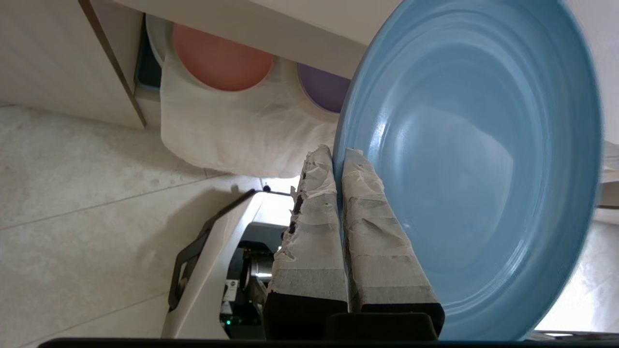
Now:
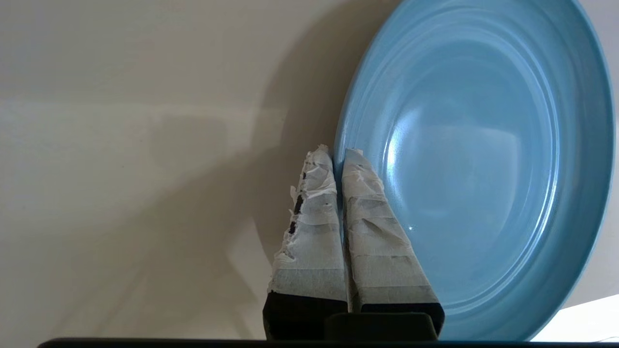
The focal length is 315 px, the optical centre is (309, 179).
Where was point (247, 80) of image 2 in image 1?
out of view
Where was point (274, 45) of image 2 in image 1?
out of view
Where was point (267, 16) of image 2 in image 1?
out of view
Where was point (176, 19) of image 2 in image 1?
out of view
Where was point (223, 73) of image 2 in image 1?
out of view
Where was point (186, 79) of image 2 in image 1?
out of view
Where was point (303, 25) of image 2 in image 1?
out of view
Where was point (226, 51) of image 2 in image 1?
out of view
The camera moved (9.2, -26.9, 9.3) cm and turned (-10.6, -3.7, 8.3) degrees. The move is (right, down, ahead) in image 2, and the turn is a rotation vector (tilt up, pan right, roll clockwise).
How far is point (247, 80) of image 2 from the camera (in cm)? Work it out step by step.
In image 1: out of view, so can't triangulate
Depth ≈ 12.9 cm
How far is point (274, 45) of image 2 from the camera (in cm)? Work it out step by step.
In image 1: out of view, so can't triangulate
Depth ≈ 13.0 cm
